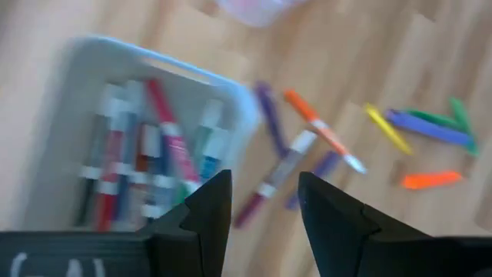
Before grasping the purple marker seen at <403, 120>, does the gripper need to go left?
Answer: no
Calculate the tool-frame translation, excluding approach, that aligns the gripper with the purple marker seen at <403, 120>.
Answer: Move the gripper 18.5 centimetres right and 2.6 centimetres down.
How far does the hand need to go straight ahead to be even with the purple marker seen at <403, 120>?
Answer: Around 20.4 centimetres forward.
